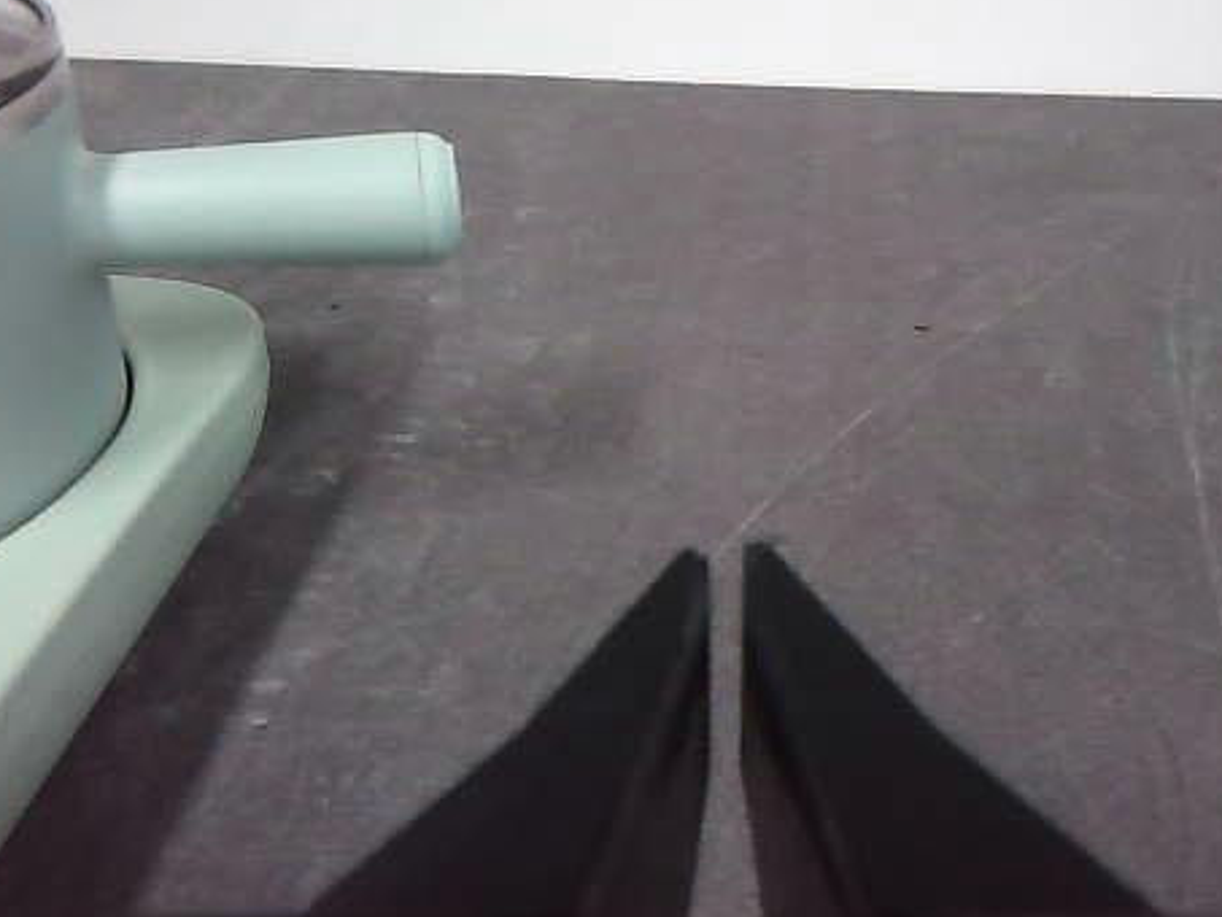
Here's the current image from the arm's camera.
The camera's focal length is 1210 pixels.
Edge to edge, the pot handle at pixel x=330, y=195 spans three centimetres.
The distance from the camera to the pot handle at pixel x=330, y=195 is twenty-eight centimetres.
